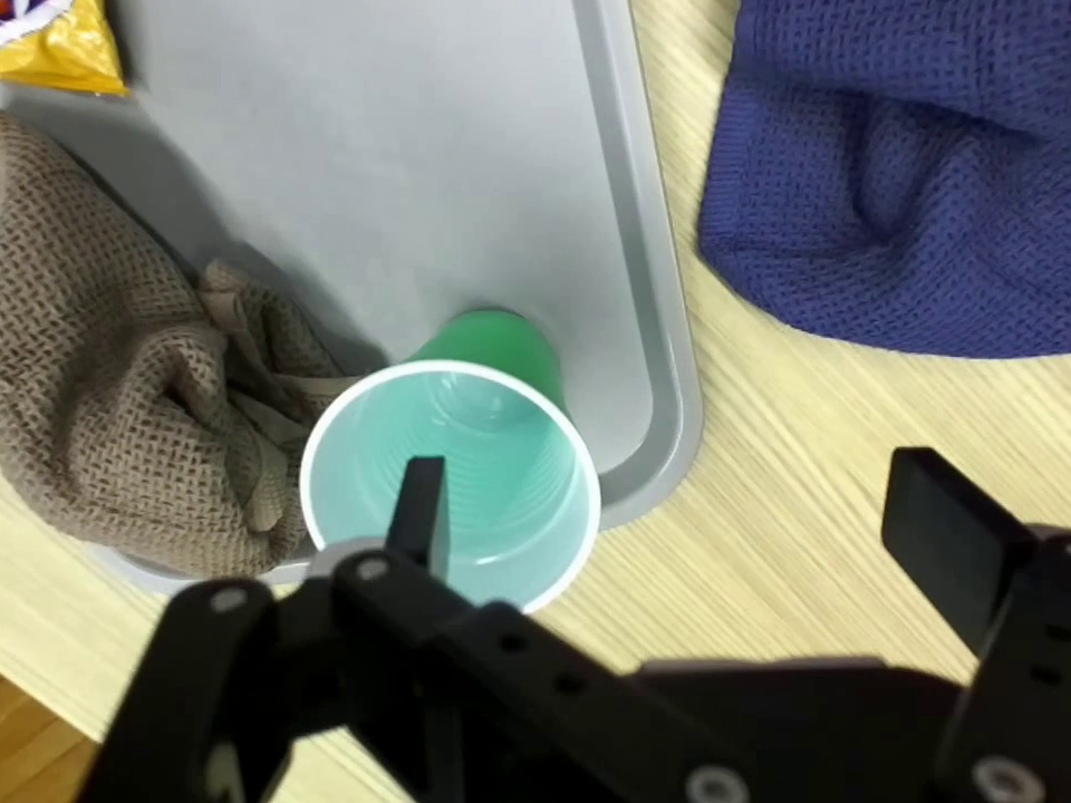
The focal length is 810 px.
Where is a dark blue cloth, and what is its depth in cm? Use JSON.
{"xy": [964, 201], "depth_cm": 27.5}
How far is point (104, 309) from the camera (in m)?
0.305
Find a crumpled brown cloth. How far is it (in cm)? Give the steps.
Location: (117, 380)
Edges: (20, 495), (178, 264)
Span in pixels = √((178 - 20)² + (495 - 264)²) = 280 px
Physical span ≈ 10.4 cm
Depth = focal length × physical span / span in pixels = 810 × 10.4 / 280 = 30.1 cm
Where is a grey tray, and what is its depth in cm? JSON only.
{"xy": [417, 146], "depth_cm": 32.7}
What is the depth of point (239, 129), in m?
0.332
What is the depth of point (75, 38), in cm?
31.0
